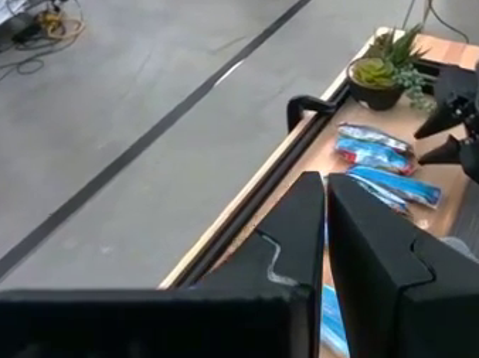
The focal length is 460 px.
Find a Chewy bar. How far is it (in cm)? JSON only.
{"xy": [414, 191], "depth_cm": 61.3}
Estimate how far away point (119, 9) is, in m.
3.121
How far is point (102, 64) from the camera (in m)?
2.604
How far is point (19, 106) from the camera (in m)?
2.382
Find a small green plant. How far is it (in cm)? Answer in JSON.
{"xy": [373, 71], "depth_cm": 73.9}
